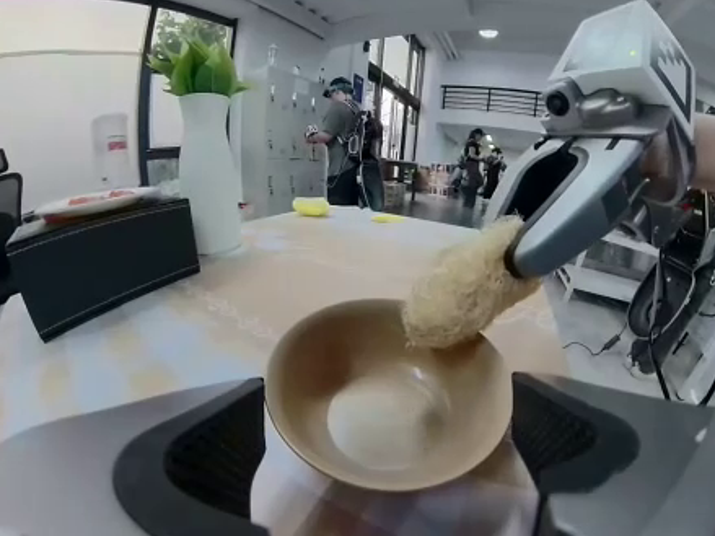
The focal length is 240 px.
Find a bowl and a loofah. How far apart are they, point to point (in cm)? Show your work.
Bowl: at (385, 414), depth ~ 12.9 cm
Loofah: at (468, 287), depth ~ 12.0 cm
Offset across the image ~ 8.7 cm
Depth offset = 12.9 - 12.0 = 0.9 cm
Distance = sqrt(offset across the image**2 + depth offset**2) = sqrt(8.7**2 + 0.9**2) = 8.7 cm
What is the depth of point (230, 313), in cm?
20.8
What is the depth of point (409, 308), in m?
0.12
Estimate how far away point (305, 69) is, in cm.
230.9
